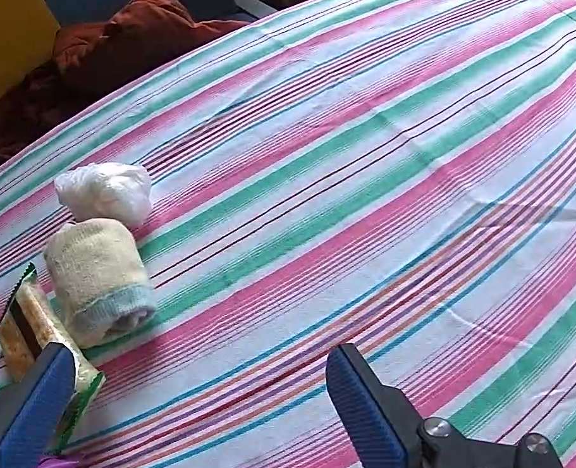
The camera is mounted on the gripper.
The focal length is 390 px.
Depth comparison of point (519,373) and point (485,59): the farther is point (485,59).
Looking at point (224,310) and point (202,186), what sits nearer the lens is point (224,310).
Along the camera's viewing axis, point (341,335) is nineteen centimetres out.
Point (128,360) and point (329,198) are fifteen centimetres apart.
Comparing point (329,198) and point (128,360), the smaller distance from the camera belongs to point (128,360).
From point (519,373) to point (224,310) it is sixteen centimetres.
